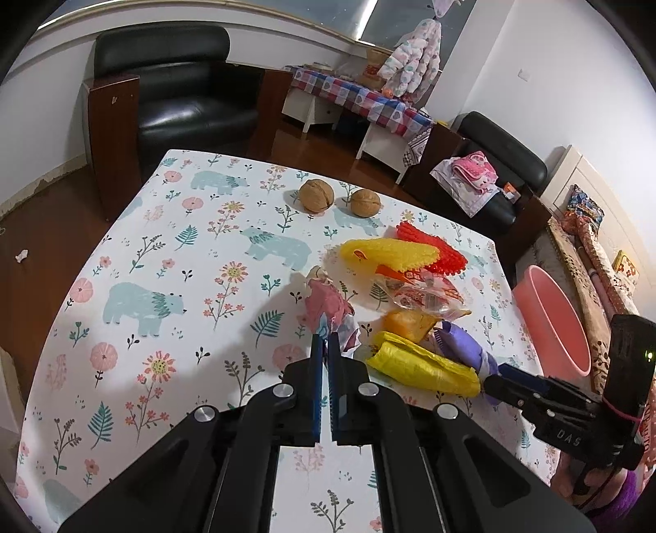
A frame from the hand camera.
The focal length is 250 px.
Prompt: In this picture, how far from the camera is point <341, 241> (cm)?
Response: Point <341, 241> appears at a camera distance of 25.1 cm.

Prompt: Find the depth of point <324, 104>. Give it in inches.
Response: From the lens, point <324, 104> is about 66.7 in away.

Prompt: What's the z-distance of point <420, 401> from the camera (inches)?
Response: Relative to the camera, point <420, 401> sits at a depth of 6.5 in.

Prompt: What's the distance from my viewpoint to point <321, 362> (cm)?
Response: Point <321, 362> has a depth from the camera of 9.8 cm.

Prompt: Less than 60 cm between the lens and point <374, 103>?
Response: Nope.

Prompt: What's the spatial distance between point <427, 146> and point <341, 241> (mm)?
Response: As the crow flies, point <427, 146> to point <341, 241> is 1444 mm.

